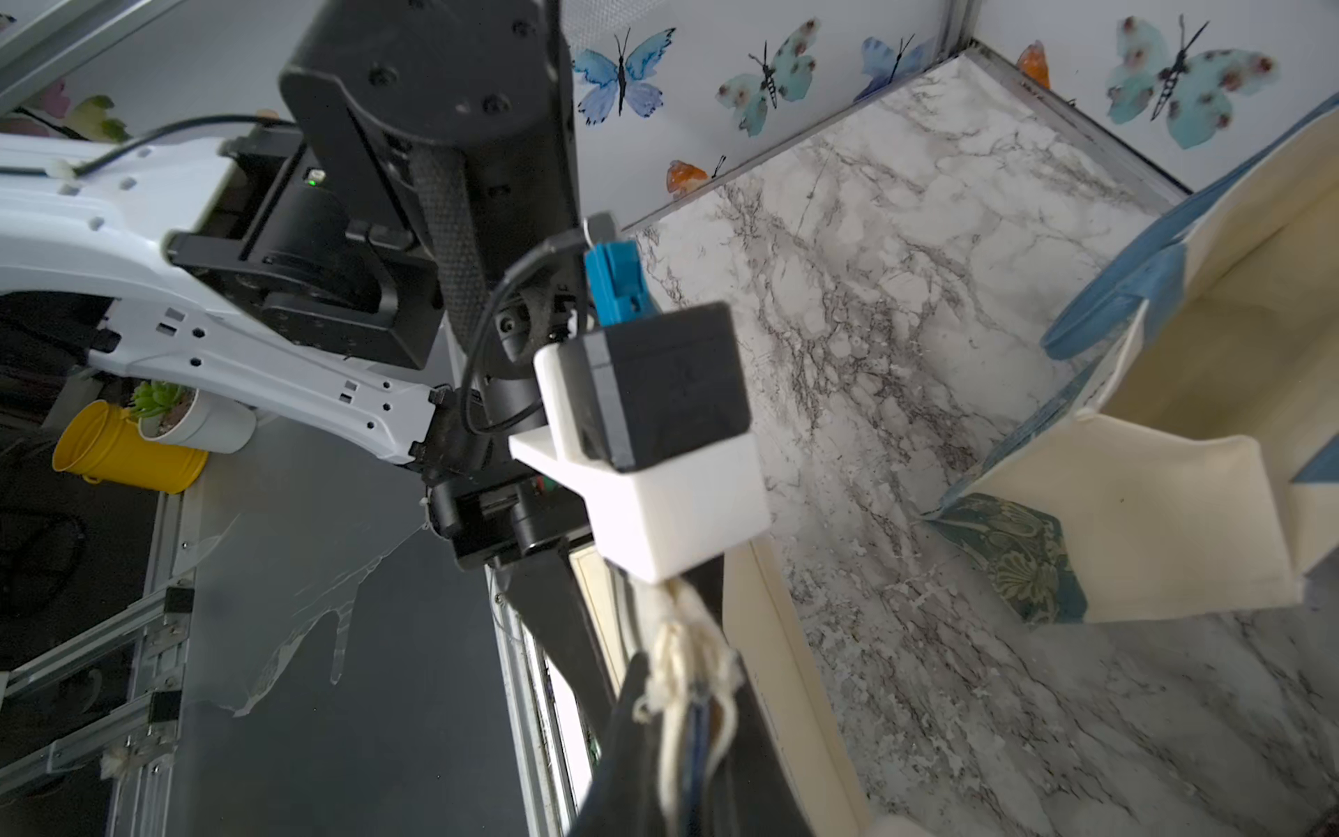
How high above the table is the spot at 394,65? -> 427 millimeters.
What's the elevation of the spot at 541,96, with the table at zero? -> 413 millimeters.
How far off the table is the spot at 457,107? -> 420 millimeters.
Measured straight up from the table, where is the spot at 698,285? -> 0 millimeters.
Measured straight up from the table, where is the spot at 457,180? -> 414 millimeters.
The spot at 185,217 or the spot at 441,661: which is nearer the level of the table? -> The spot at 441,661.
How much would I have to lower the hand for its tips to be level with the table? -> 371 millimeters.
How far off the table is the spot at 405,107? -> 424 millimeters.
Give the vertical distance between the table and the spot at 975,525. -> 26 millimeters.
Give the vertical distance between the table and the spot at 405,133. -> 423 millimeters.
